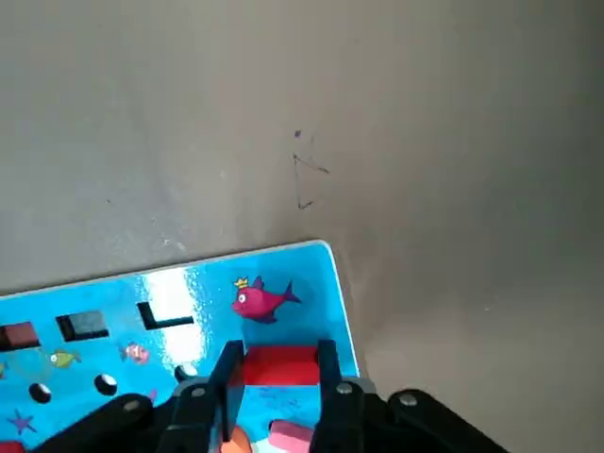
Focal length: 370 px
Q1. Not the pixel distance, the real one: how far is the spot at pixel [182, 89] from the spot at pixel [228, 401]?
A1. around 11.8 cm

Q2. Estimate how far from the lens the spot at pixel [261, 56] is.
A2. around 13.9 cm

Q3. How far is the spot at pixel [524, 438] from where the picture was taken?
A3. around 16.5 cm

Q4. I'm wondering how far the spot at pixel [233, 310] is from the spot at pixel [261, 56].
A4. around 10.6 cm

